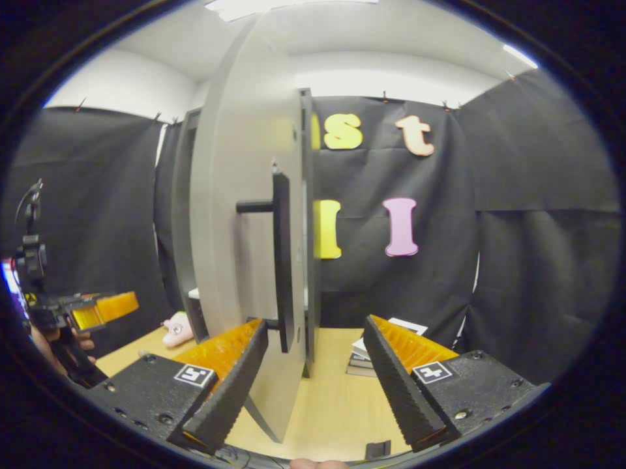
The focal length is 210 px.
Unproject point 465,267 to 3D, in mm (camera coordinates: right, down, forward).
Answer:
(718, 169, 770)

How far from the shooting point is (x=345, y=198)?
2.818 feet

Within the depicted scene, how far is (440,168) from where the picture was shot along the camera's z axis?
2.701ft

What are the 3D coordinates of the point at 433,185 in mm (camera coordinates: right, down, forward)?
(554, -260, 819)

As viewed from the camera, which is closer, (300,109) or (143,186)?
(300,109)

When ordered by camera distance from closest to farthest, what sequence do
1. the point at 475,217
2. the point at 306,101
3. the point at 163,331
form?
the point at 306,101
the point at 163,331
the point at 475,217

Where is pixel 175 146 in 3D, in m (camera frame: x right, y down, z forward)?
(-0.809, -0.601, 0.923)

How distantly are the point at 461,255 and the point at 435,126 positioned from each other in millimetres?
791

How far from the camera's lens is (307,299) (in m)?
0.461

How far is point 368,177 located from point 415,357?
2.931 feet

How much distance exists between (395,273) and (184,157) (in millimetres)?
887

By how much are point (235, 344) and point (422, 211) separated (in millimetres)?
903

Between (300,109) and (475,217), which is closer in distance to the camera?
(300,109)

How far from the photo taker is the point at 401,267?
790mm

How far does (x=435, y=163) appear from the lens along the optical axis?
0.831m

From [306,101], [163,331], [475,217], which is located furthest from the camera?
[475,217]

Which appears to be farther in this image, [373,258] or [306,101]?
[373,258]

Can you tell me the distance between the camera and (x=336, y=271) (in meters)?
0.792

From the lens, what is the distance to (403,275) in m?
0.789

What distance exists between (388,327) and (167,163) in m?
1.297

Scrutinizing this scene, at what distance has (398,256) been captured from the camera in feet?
2.599

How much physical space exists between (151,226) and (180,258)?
67.7 centimetres

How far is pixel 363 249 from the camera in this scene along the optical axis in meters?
0.798
